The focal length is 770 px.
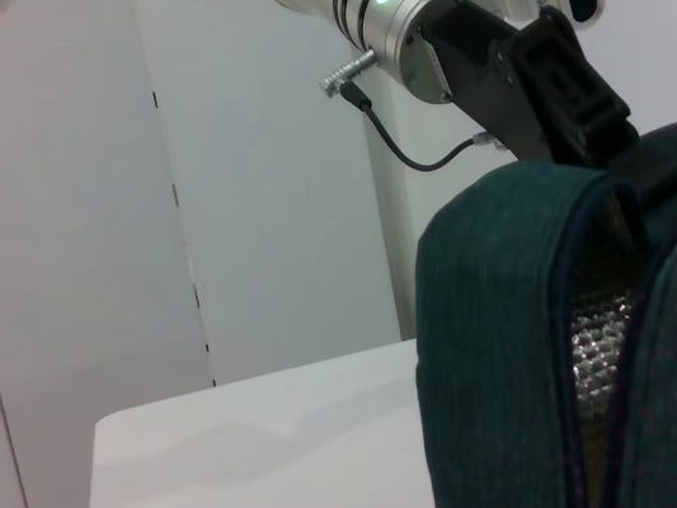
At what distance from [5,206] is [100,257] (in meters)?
0.172

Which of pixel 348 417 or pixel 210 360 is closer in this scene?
pixel 348 417

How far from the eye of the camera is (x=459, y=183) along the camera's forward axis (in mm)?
1090

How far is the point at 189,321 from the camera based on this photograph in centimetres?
138.7

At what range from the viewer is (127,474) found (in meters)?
0.558

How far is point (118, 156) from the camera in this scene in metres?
1.312

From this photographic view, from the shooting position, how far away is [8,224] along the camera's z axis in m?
1.280

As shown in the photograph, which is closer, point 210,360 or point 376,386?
point 376,386

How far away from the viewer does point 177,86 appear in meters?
1.305

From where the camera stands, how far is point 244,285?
4.529ft

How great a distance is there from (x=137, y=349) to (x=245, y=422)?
2.676ft

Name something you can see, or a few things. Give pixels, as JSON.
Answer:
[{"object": "bag", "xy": [520, 356]}]

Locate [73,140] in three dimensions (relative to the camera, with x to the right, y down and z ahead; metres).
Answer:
(-0.443, -0.190, 1.288)

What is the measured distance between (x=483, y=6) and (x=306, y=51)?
97.0cm

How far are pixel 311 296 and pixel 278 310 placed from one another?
6.6 cm

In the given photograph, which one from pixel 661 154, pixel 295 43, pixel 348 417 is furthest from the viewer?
pixel 295 43

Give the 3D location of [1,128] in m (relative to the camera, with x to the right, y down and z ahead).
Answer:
(-0.545, -0.203, 1.254)

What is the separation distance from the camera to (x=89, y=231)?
1321 mm
